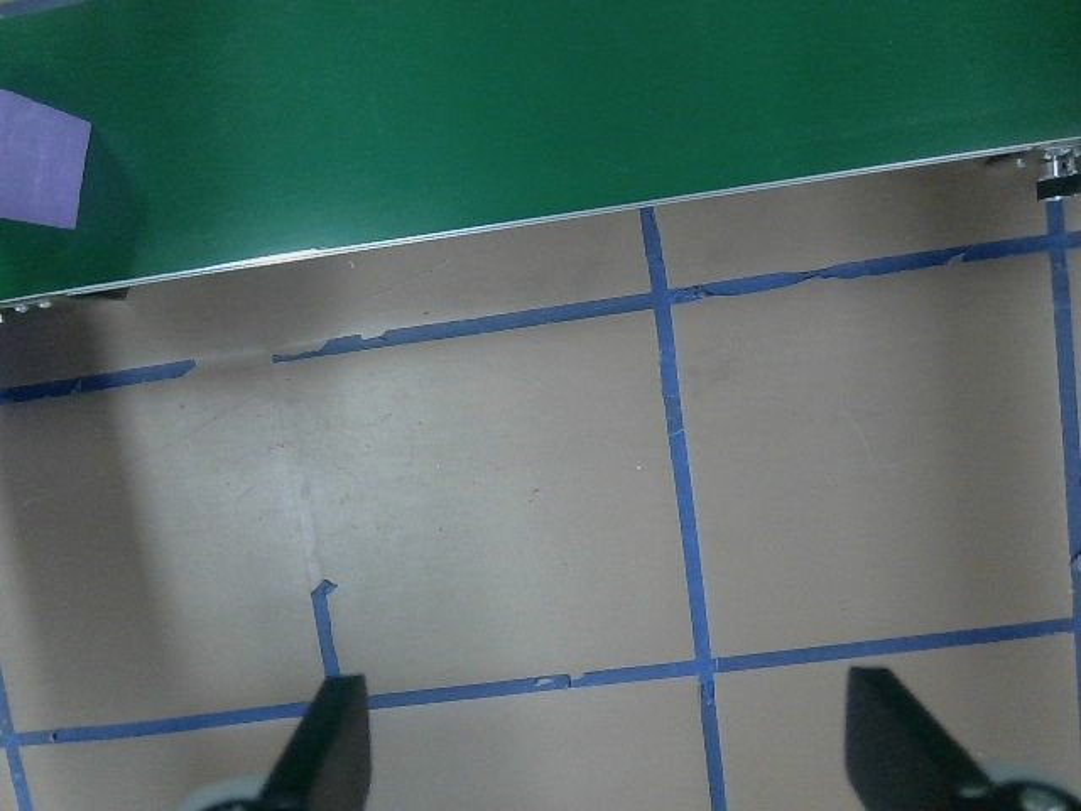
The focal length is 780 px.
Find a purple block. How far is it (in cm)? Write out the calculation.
Position in the image: (43, 139)
Endpoints: (29, 222), (45, 107)
Span in the image = sqrt((45 - 29)**2 + (222 - 107)**2) = 116 px
True span ~ 5.9 cm
Distance = focal length * true span / span in the image = 780 * 5.9 / 116 = 39.7 cm
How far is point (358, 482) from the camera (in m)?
0.511
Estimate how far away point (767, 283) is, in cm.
48.2
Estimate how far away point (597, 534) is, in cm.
50.6
